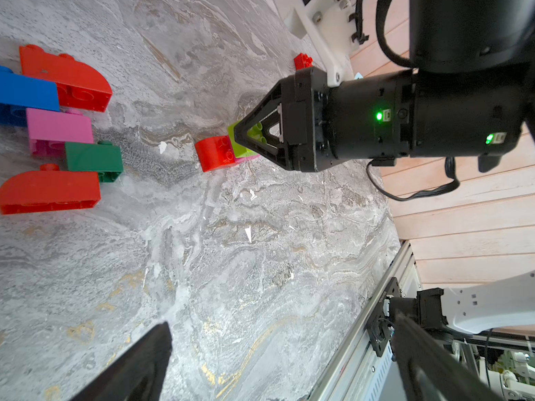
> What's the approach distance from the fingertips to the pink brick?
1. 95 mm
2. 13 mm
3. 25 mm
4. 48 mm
1.
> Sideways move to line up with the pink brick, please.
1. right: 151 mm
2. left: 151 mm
2.
